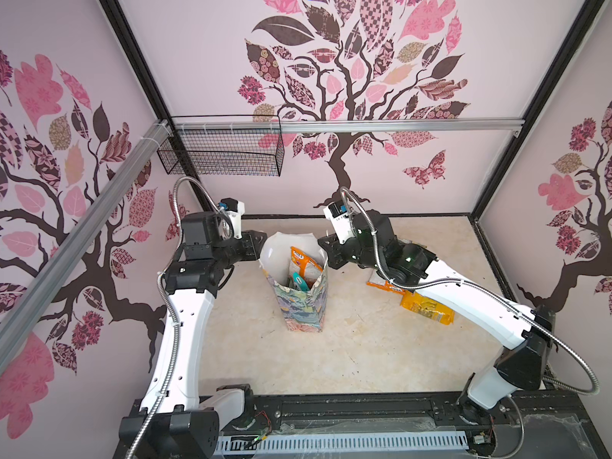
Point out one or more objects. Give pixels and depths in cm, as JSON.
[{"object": "black wire basket", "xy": [246, 153], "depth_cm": 81.9}, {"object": "black base frame", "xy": [559, 424], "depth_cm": 74.1}]
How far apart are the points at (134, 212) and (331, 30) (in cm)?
73.8
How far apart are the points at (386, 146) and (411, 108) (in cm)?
15.6
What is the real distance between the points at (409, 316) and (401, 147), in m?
0.62
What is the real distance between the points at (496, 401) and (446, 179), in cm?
85.0
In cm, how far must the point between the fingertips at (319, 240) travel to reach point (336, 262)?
10.8
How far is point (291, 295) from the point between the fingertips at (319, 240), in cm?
15.8
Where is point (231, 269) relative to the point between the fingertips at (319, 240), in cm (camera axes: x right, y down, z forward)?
-19.4, 6.7, -8.5
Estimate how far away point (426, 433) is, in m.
0.73
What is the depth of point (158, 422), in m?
0.42
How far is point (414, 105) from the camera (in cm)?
91.6
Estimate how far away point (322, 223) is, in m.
1.21
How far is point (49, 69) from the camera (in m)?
0.55
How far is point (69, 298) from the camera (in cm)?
58.8
